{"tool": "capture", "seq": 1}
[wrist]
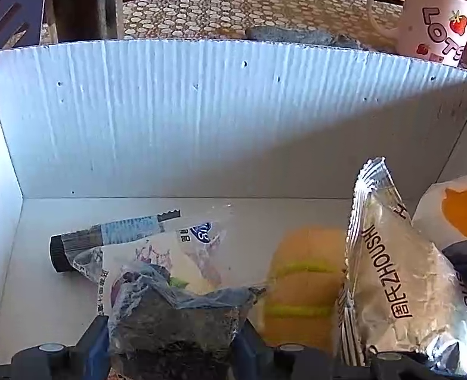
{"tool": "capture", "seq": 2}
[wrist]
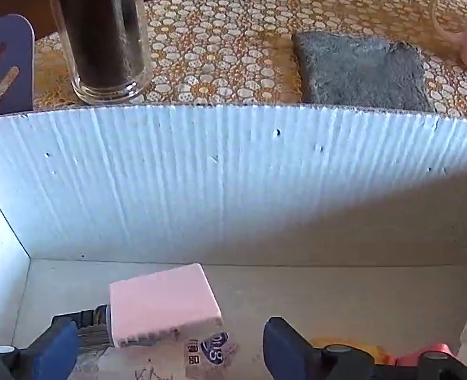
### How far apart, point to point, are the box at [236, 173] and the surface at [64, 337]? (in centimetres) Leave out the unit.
9.8

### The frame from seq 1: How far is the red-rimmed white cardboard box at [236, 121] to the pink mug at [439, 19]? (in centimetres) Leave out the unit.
30.2

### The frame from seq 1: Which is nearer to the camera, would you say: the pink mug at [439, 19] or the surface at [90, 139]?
surface at [90, 139]

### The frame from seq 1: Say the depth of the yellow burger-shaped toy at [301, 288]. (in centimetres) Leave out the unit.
19.0

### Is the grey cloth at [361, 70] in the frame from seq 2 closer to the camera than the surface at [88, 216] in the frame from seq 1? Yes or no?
no

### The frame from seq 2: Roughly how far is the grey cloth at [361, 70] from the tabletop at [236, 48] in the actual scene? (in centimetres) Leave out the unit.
10.9

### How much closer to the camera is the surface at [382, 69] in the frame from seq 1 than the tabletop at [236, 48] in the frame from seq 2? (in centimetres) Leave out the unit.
15.6

